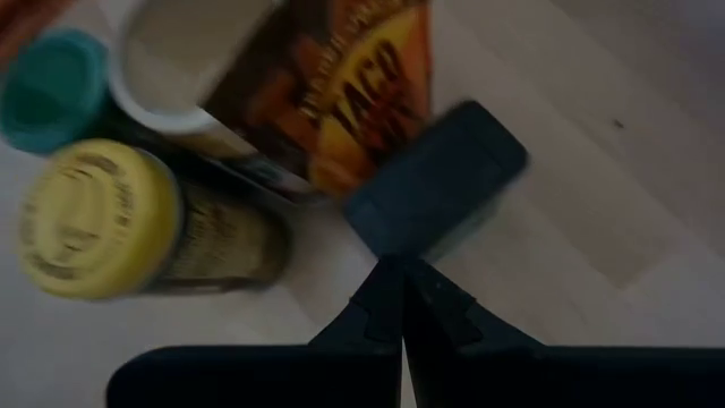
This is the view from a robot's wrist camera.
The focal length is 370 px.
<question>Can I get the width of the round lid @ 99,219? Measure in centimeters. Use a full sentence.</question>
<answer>The width of the round lid @ 99,219 is 4.7 centimeters.</answer>
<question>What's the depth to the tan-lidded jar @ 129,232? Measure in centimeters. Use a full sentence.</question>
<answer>In this image, the depth of the tan-lidded jar @ 129,232 is roughly 10.4 centimeters.</answer>
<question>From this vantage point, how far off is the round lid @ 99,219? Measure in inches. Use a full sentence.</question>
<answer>In camera coordinates, the round lid @ 99,219 has a depth of 4.1 inches.</answer>
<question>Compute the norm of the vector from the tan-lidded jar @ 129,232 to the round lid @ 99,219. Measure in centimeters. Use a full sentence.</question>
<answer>The tan-lidded jar @ 129,232 and the round lid @ 99,219 are 1.1 centimeters apart.</answer>
